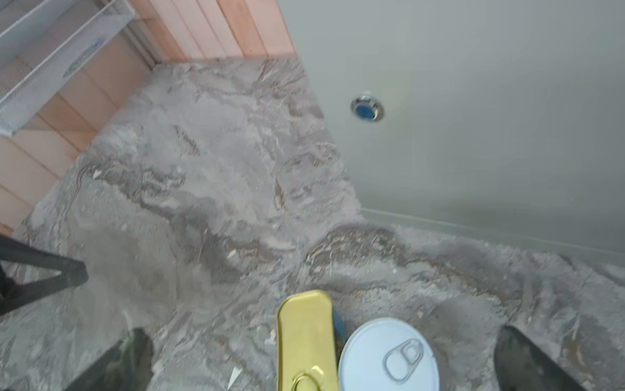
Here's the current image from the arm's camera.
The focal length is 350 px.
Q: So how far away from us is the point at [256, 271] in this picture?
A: 17.4 inches, roughly.
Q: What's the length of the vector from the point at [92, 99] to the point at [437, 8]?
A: I get 33.6 inches.
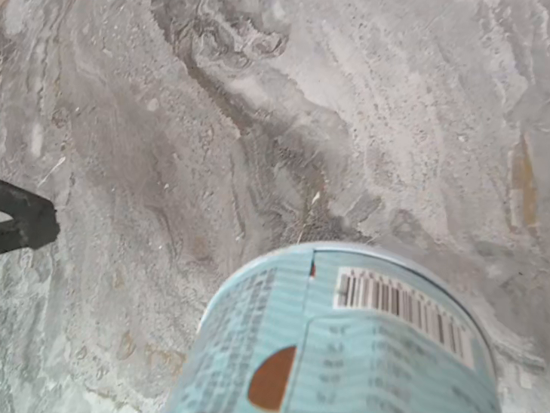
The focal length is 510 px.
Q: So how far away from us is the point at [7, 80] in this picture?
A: 18.5 inches, roughly.
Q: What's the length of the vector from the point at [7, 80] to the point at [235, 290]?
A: I get 17.7 inches.
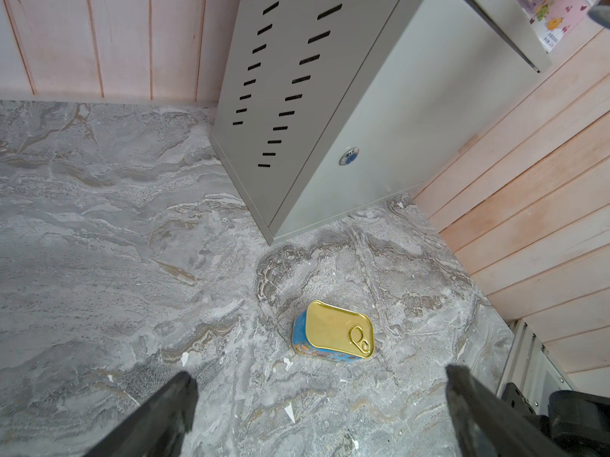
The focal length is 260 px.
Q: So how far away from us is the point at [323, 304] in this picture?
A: 13.0 inches, roughly.
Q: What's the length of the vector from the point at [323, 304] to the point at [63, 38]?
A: I get 18.6 inches.
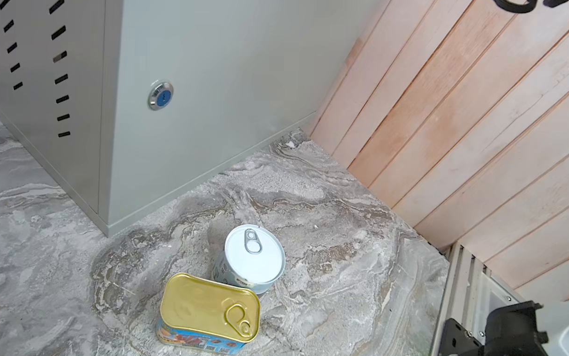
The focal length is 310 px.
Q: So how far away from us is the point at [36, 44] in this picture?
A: 11.1 inches, roughly.
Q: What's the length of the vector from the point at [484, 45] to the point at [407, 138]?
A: I get 7.6 inches.
